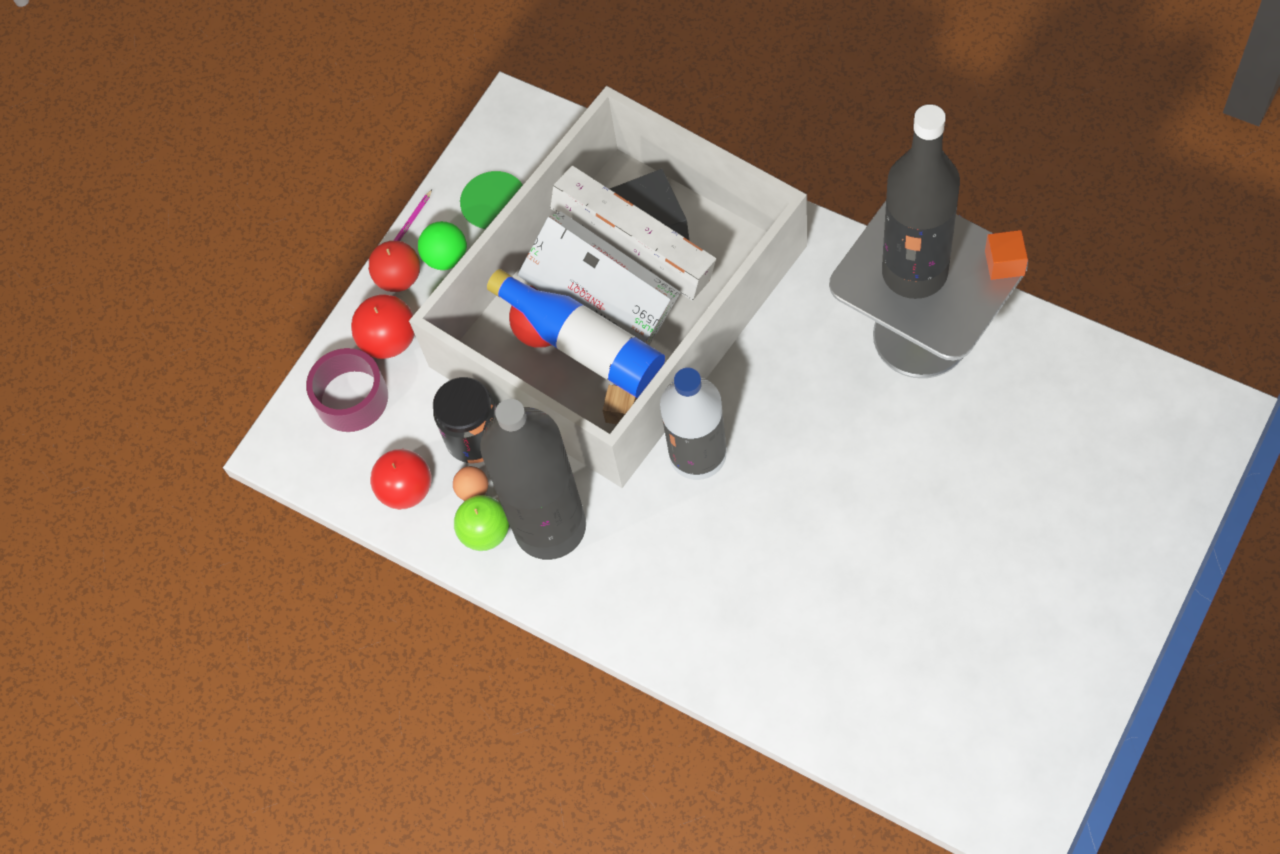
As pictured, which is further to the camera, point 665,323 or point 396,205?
point 396,205

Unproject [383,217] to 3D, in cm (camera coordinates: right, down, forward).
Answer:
(-48.4, -39.6, 340.1)

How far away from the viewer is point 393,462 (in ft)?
6.971

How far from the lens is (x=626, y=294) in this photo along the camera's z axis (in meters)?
2.141

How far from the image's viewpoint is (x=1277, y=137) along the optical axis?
3.304 m

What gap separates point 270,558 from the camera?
3.120 metres

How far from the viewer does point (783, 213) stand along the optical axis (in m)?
2.162

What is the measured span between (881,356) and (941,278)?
0.186 m

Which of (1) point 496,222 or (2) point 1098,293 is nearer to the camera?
(1) point 496,222

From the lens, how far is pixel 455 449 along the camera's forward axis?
2155mm

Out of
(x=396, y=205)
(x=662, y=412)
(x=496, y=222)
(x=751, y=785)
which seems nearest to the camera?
(x=662, y=412)

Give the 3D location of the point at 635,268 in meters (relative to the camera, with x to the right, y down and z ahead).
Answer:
(-0.005, -0.189, 2.148)

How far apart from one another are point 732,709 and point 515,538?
12.85 inches

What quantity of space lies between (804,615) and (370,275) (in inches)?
27.53

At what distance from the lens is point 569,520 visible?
205.8 cm

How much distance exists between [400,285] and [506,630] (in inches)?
36.32

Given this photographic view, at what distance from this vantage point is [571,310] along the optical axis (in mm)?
2121
